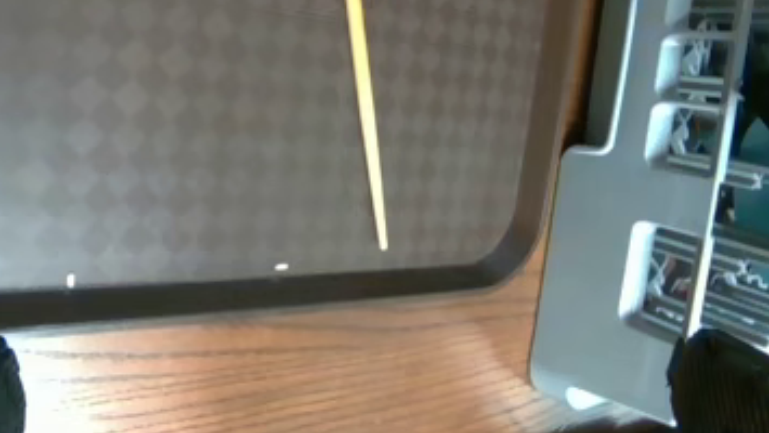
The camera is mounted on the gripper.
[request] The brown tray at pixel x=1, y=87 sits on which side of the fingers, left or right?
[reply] Easy: left.
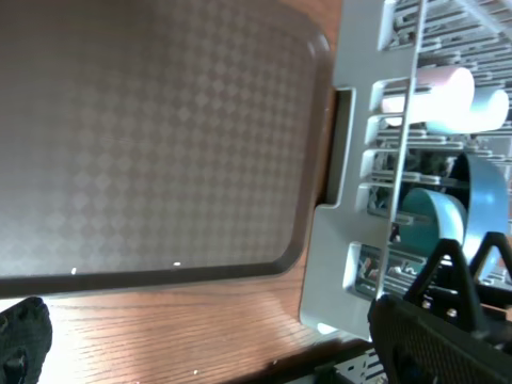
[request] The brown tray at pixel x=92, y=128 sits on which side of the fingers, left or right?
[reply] Easy: left.
